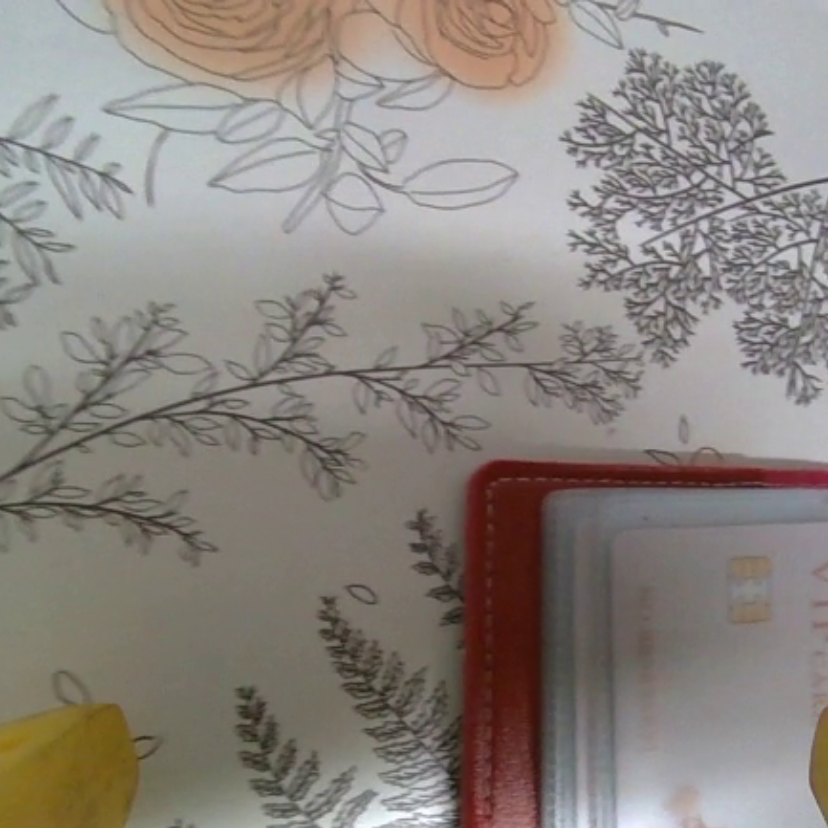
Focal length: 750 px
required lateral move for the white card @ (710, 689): Right.
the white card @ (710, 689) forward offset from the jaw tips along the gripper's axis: 3 cm.
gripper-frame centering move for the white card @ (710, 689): Right by 4 cm, down by 2 cm.
